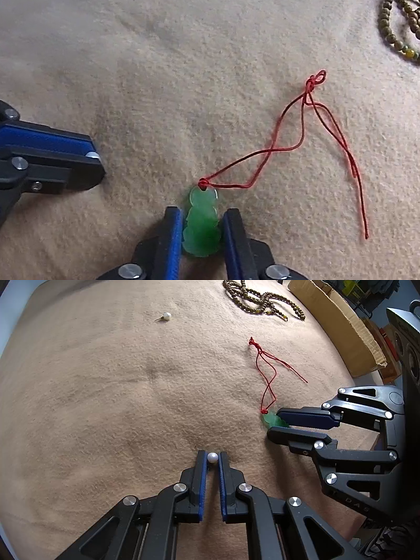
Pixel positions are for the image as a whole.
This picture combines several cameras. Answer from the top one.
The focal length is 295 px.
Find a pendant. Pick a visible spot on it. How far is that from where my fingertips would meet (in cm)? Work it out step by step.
Where the fingertips would meet: at (200, 218), depth ≈ 12.9 cm
Pendant: at (202, 222), depth ≈ 12.0 cm
Forward = object depth - fingertip depth = 12.0 - 12.9 = -0.9 cm
Right of the fingertips ≈ 0.1 cm
Down from the fingertips ≈ -0.1 cm
Total distance = √(forward² + right² + down²) = √((-0.9)² + 0.1² + (-0.1)²) = 0.9 cm
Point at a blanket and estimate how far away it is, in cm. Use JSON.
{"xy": [100, 45], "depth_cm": 17.3}
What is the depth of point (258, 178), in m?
0.128
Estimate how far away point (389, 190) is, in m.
0.116
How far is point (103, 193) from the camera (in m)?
0.134
